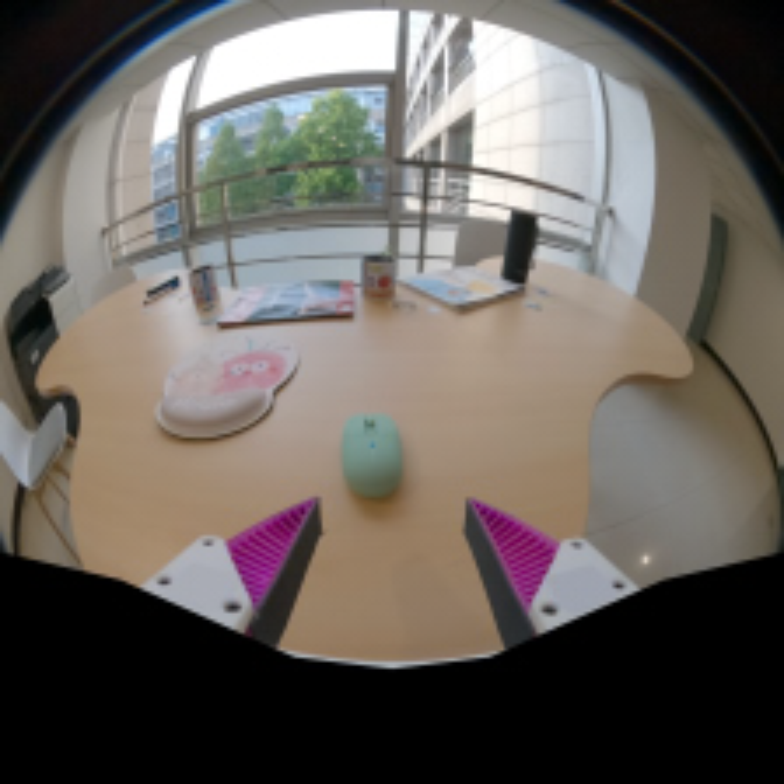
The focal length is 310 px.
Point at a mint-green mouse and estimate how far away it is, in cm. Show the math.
Pixel: (372, 442)
Edge pixels: (344, 455), (400, 455)
Span in the image = 400 - 344 = 56 px
Actual span ~ 5.1 cm
Depth = focal length * actual span / span in the image = 310 * 5.1 / 56 = 28.2 cm
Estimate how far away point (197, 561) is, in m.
0.077
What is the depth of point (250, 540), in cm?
10.4
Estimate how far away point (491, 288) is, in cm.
68.7
